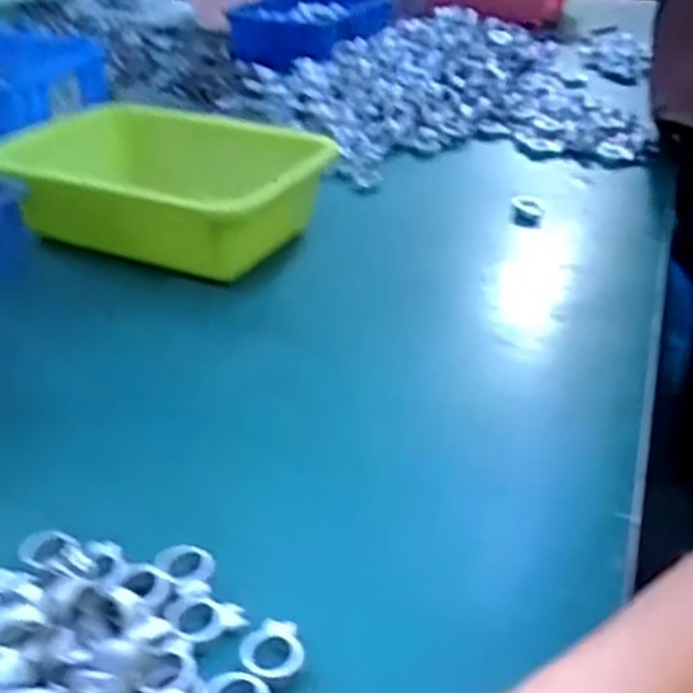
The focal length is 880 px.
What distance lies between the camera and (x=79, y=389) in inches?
24.48

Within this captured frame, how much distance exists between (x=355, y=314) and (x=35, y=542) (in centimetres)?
32.5

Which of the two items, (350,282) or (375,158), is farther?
(375,158)

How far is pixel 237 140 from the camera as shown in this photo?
2.681ft

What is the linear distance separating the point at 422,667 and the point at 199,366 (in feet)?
0.86

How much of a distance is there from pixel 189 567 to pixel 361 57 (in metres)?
0.80

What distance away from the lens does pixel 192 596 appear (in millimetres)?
406

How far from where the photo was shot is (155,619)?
0.38m

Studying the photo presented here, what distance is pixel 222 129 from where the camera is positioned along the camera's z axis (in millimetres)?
811

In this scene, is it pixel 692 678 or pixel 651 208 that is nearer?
pixel 692 678

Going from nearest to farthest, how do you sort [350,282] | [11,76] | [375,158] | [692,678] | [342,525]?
1. [692,678]
2. [342,525]
3. [350,282]
4. [375,158]
5. [11,76]

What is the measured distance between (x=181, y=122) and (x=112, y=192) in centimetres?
17.1

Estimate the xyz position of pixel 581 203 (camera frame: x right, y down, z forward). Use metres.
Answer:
(0.217, -0.131, 0.821)

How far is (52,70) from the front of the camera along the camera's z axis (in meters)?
1.02

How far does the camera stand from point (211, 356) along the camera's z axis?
0.65m

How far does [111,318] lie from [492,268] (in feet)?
1.00

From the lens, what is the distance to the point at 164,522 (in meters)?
0.59

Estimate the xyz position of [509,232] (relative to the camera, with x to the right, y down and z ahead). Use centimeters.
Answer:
(14.2, -9.9, 77.6)

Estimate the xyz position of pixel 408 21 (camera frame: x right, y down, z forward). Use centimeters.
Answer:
(7.6, -40.0, 109.9)

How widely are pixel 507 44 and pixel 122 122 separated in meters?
0.50

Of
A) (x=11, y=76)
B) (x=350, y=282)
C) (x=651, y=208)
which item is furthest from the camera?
(x=11, y=76)

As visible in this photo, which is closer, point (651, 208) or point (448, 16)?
point (651, 208)

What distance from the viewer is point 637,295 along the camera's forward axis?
699 mm
